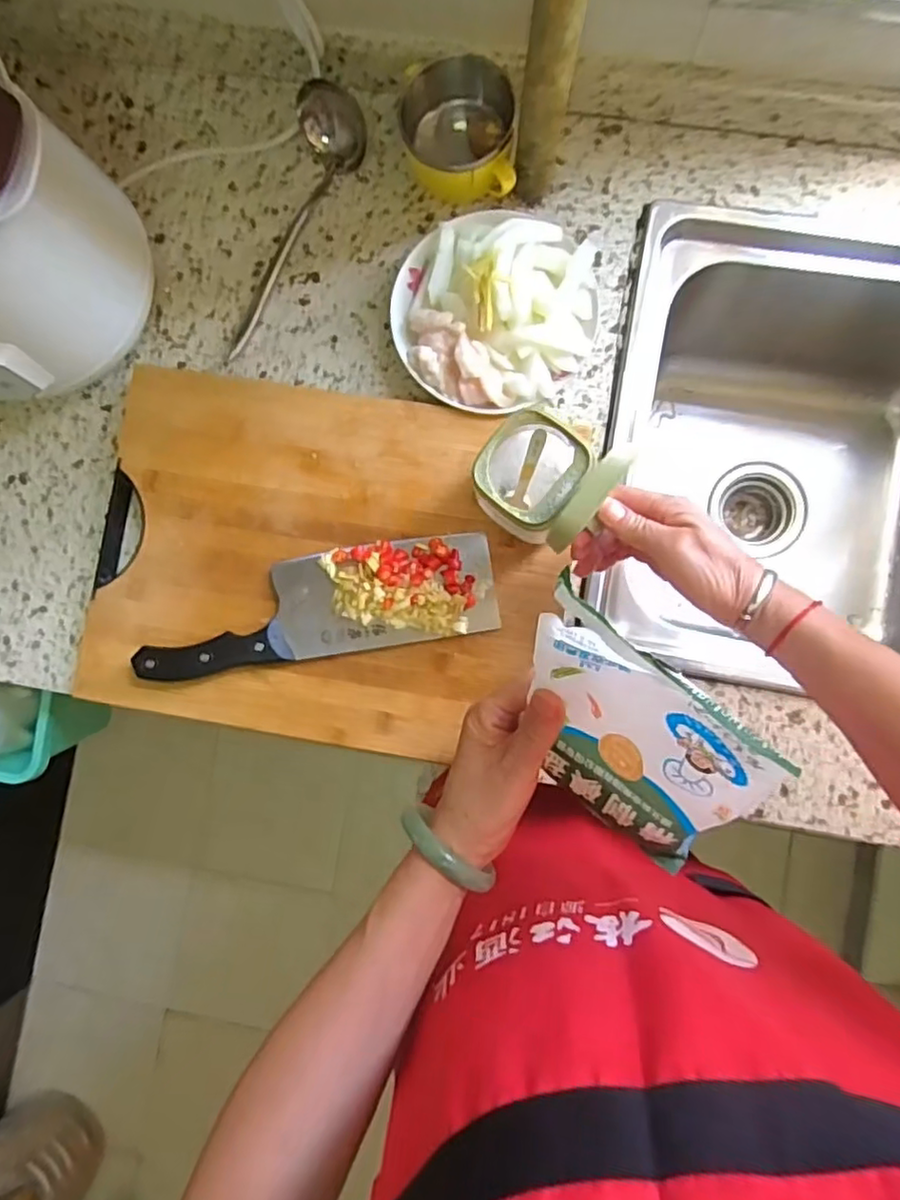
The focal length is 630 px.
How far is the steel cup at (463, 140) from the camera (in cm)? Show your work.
Opposite edges: (454, 55), (454, 207)
Real size: about 12.7 cm
Size in the image = 207 - 55 = 152 px
Distance = focal length * real size / size in the image = 630 * 12.7 / 152 = 52.6 cm
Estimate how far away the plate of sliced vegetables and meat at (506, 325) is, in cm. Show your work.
Opposite edges: (389, 313), (597, 313)
Real size: about 17.3 cm
Size in the image = 597 - 389 = 208 px
Distance = focal length * real size / size in the image = 630 * 17.3 / 208 = 52.4 cm
